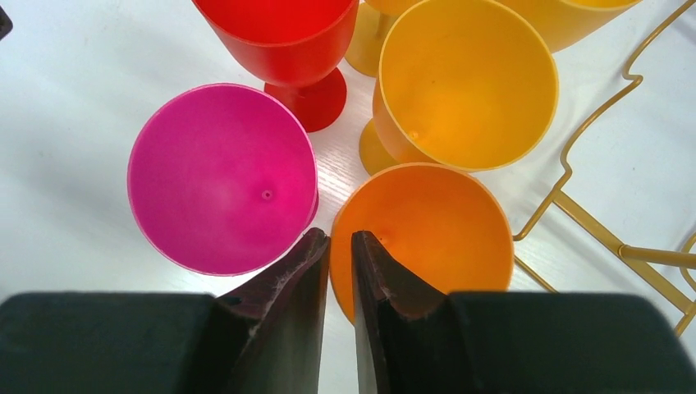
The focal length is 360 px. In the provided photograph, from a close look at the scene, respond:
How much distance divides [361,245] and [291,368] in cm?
5.5

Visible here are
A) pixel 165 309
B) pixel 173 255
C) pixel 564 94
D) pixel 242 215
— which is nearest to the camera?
pixel 165 309

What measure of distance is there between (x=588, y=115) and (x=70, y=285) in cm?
49.6

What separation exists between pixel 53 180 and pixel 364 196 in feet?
0.996

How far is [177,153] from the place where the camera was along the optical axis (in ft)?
0.575

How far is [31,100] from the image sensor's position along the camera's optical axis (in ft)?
1.024

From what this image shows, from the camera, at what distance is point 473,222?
16.6 centimetres

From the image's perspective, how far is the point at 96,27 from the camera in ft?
1.045

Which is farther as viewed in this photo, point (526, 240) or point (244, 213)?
point (526, 240)

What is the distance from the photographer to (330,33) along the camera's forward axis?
16.1 cm

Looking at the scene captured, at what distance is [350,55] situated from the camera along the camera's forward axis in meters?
0.325

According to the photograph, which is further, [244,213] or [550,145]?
[550,145]

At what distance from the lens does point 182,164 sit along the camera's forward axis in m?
0.182

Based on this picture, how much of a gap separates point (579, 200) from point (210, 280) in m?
0.346

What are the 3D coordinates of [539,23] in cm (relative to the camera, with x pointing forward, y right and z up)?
(18.4, 10.2, 9.0)

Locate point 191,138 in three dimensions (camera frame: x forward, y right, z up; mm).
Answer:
(179, -78, 29)

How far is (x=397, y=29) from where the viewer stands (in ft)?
0.532
